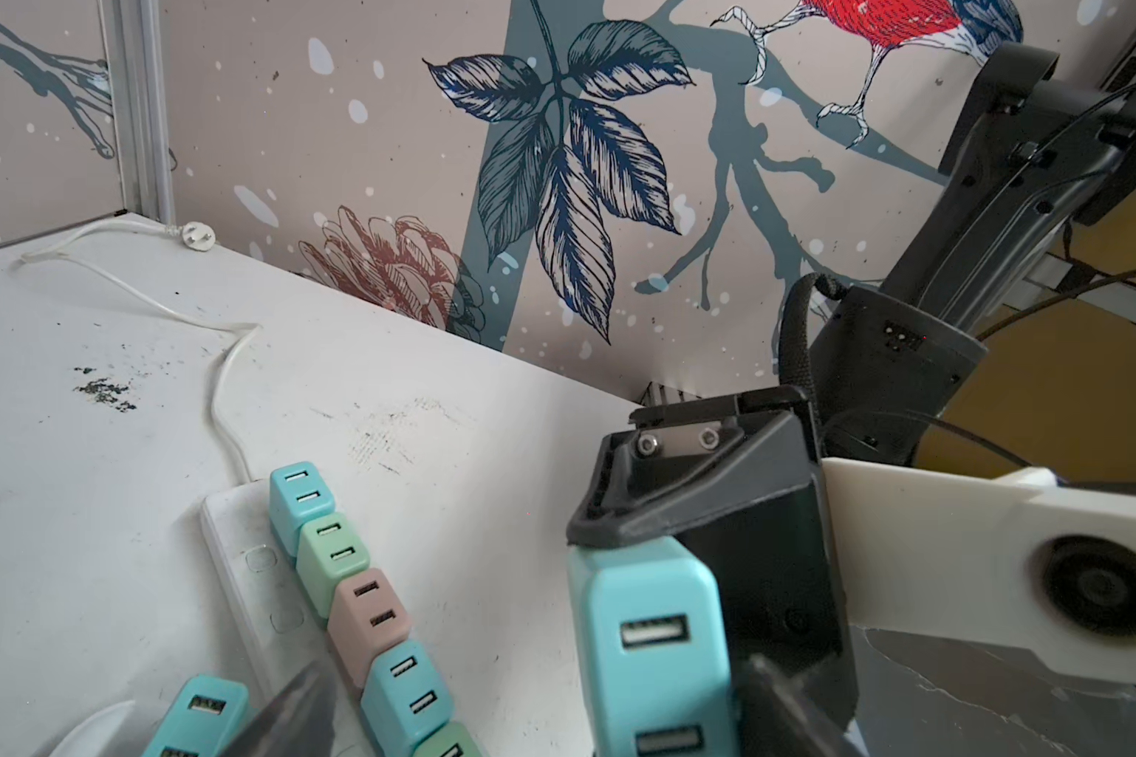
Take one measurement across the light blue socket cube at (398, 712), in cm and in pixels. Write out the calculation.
Physical size: about 4.1 cm
Edges: (369, 727), (446, 688)
Size in the image = sqrt((446 - 369)^2 + (727 - 688)^2) = 86 px
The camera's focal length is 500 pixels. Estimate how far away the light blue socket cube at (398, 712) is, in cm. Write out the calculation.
Distance from the camera = focal length * physical size / size in the image = 500 * 4.1 / 86 = 23.8 cm
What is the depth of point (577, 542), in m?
0.112
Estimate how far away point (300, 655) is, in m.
0.266
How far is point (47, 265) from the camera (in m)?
0.496
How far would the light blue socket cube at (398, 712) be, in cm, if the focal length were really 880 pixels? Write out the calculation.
Distance from the camera = focal length * physical size / size in the image = 880 * 4.1 / 86 = 42.0 cm
